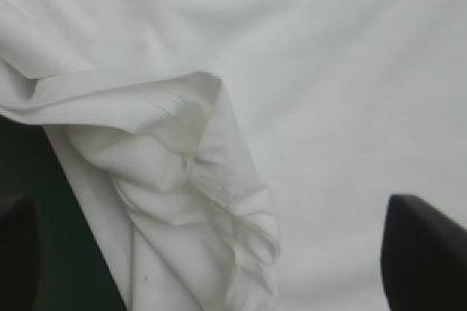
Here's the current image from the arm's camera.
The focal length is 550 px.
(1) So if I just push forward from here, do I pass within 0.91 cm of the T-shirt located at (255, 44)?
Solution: No
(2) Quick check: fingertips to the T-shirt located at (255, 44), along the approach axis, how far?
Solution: Approximately 159 mm
